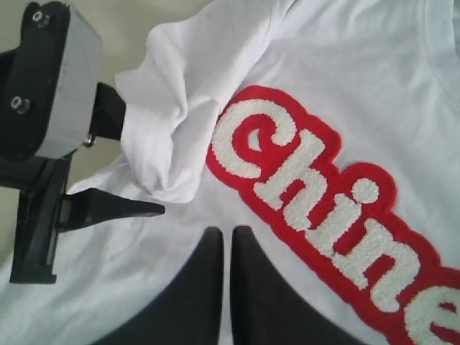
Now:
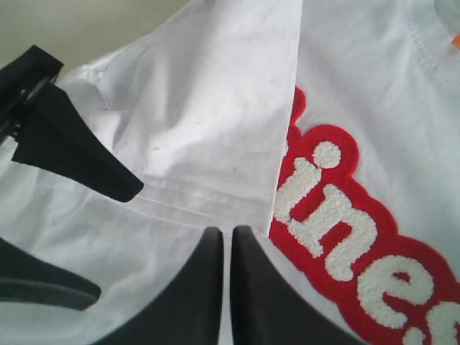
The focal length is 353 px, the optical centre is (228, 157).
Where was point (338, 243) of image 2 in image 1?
[383, 275]
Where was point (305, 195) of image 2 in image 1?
[346, 230]
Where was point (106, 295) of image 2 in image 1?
hidden
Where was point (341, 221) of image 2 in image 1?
[383, 254]
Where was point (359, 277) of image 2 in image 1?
[405, 308]
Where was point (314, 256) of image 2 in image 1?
[359, 289]
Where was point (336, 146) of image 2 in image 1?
[374, 183]
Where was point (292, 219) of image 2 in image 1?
[335, 253]
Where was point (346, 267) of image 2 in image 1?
[392, 298]
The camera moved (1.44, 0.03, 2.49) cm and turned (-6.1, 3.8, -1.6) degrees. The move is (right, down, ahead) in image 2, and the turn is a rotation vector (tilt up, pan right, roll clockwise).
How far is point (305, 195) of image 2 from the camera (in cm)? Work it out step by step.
Match in image 1: (346, 230)
Lens distortion: small
With the camera's turn undone = (346, 230) rotated by (6.1, -3.8, 1.6) degrees = (317, 193)
Parallax in x = 317 - 305 = 12 px
Pixels from centre = 317 - 228 = 89 px
Depth = (focal length × move right - pixels from centre × move ahead) / parallax = (353 × 1.44 - 89 × 2.49) / 12 = (508.32 - 221.61) / 12 = 286.71 / 12 = 23.9 cm
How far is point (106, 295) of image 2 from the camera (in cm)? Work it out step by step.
Match in image 1: hidden, so can't triangulate
Estimated depth ≈ 26.0 cm
